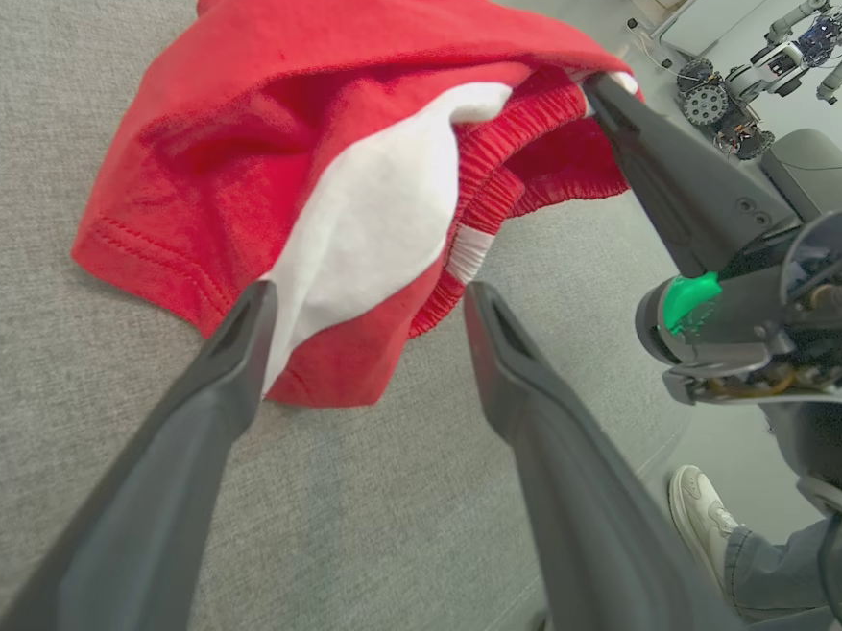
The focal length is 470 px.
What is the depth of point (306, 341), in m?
0.125
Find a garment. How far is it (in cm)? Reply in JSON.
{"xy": [356, 121], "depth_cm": 11.4}
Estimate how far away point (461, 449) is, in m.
0.195
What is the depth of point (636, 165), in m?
0.161
